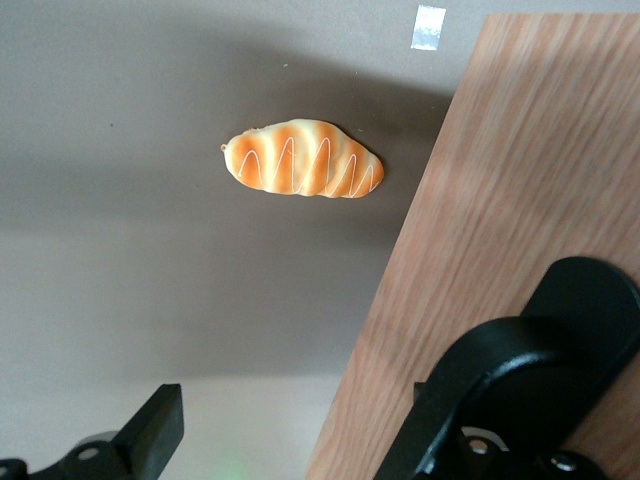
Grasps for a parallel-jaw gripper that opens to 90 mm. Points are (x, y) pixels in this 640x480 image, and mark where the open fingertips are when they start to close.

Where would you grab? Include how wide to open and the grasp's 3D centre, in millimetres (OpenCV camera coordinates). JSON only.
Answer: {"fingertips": [[299, 199], [318, 105]], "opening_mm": 81, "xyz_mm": [-12, -76, 325]}

